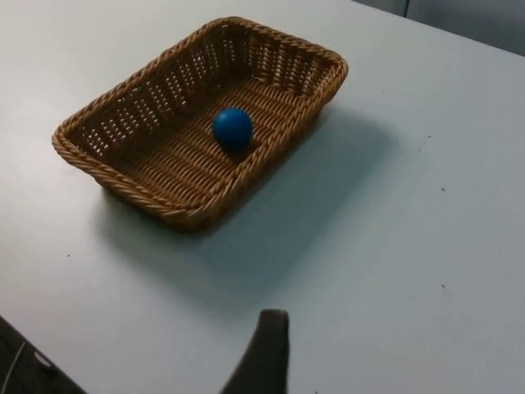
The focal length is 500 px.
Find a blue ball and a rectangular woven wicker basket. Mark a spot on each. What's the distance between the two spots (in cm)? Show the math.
Blue ball: at (232, 127), depth ≈ 52.8 cm
Rectangular woven wicker basket: at (143, 139), depth ≈ 57.1 cm
Offset in the image plane ≈ 10.4 cm
Depth offset = 57.1 - 52.8 = 4.3 cm
Straight-line distance = sqrt(offset in the image plane^2 + depth offset^2) = sqrt(10.4^2 + 4.3^2) = 11.3 cm
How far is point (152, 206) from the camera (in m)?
0.43
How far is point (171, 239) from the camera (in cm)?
48.8
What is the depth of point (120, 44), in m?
0.72
